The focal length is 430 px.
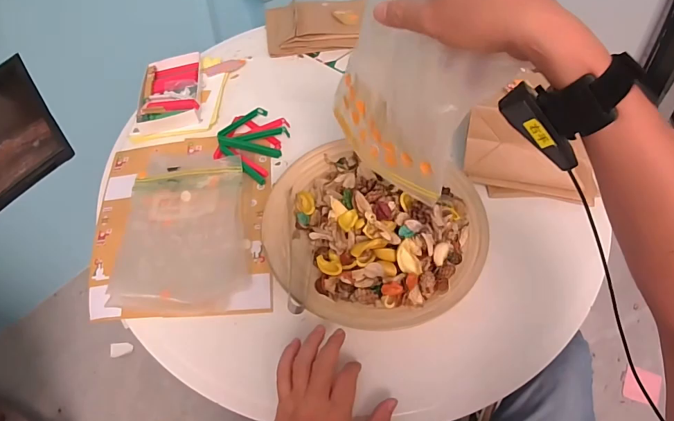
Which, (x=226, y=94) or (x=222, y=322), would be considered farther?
(x=226, y=94)

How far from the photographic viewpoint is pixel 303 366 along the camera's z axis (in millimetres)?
436

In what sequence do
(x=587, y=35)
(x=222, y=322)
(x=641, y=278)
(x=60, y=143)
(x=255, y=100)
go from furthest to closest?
(x=60, y=143) → (x=255, y=100) → (x=222, y=322) → (x=641, y=278) → (x=587, y=35)

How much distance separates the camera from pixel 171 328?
521mm

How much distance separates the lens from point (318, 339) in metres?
0.460

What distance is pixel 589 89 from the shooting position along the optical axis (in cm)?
21.9

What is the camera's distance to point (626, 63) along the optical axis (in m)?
0.211

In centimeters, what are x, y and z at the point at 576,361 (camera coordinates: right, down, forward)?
(36.6, 23.1, 55.0)

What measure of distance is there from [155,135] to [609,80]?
27.87 inches

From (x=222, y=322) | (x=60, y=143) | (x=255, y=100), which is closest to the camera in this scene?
(x=222, y=322)

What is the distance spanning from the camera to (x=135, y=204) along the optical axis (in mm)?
608

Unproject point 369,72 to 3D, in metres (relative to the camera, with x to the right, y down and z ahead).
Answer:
(0.030, -0.131, 0.389)

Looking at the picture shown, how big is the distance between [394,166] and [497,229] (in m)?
0.268

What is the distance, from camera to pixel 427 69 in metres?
0.320

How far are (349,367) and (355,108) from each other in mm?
284

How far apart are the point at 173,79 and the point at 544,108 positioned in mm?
711

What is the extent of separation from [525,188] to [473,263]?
178 millimetres

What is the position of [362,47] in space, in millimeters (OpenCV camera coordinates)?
(23, -154, 380)

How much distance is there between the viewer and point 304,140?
0.715 m

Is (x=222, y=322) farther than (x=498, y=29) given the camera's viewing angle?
Yes

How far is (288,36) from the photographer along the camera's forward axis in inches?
33.30

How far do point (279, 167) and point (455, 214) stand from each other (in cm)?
28.5
